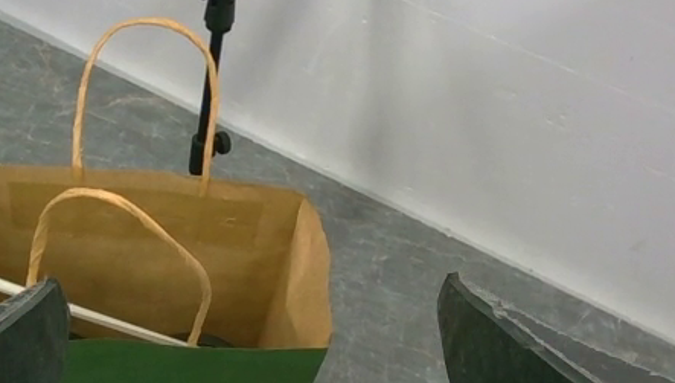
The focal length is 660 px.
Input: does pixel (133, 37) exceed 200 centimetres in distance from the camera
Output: No.
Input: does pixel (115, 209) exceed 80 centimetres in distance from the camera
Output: No.
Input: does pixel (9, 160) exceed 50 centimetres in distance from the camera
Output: Yes.
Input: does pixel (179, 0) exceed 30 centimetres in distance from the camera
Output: Yes.
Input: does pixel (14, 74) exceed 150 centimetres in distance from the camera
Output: No.
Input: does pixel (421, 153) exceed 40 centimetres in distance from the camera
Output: Yes.
